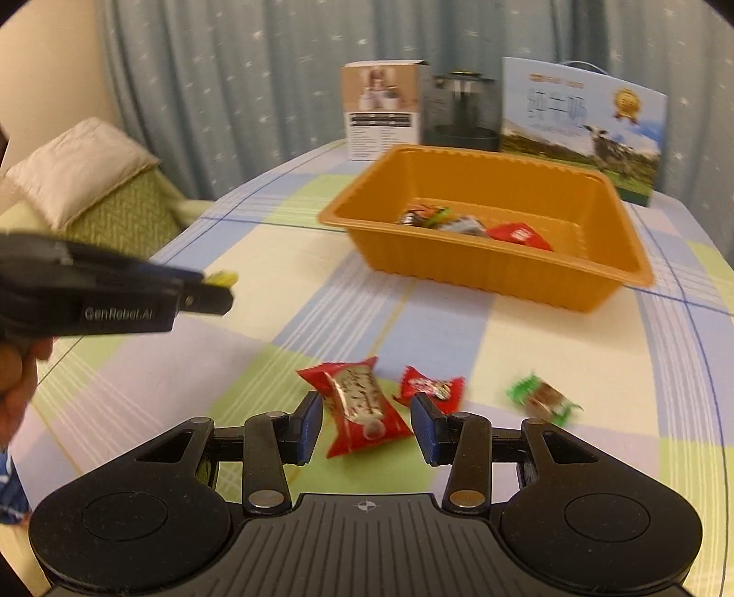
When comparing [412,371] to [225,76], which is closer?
[412,371]

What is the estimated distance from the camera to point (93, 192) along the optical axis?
0.72m

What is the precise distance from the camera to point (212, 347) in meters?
0.26

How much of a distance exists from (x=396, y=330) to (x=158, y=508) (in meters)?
0.22

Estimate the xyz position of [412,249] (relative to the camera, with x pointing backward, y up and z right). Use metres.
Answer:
(-0.267, 0.054, 0.037)

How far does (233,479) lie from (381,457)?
8.8cm

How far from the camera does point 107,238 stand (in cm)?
79.0

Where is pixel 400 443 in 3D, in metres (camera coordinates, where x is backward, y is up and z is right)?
(-0.186, -0.072, 0.020)

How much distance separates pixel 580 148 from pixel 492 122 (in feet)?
0.48

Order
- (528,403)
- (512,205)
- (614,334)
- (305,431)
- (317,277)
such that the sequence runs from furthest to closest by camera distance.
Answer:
(512,205) → (317,277) → (614,334) → (528,403) → (305,431)

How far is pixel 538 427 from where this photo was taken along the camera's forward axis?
82 millimetres

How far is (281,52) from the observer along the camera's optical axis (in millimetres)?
679

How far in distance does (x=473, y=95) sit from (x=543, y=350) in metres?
0.42

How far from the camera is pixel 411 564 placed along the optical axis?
0.136ft

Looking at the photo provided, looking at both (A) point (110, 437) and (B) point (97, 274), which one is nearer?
(B) point (97, 274)

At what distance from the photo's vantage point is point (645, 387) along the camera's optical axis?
0.609 ft

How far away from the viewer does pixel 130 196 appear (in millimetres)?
837

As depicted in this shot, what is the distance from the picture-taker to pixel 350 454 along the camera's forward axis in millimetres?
184

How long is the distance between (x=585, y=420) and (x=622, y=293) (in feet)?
0.53

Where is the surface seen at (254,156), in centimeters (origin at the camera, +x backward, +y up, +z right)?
(-94.9, 50.2, -34.7)

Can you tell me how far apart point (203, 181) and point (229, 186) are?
0.454 feet

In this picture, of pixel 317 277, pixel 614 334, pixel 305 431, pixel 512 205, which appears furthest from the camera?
pixel 512 205

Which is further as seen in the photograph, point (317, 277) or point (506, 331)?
point (317, 277)
